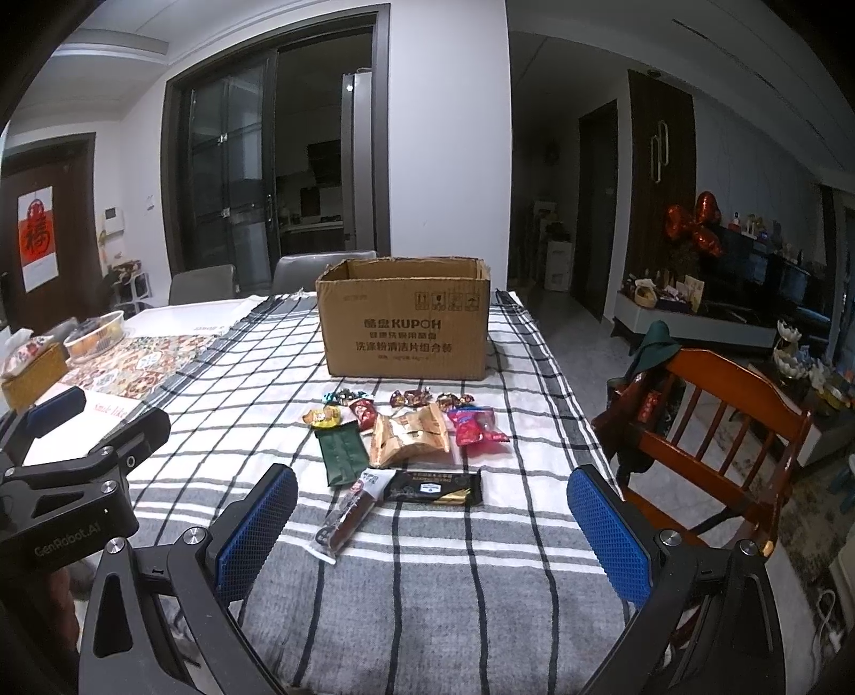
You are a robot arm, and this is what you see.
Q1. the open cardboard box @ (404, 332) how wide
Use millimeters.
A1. 233 millimeters

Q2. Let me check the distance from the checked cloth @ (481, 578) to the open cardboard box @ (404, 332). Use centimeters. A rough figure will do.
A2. 32 centimeters

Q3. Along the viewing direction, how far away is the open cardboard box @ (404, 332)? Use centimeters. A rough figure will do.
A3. 44 centimeters

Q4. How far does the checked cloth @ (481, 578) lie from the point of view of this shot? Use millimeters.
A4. 218 millimeters

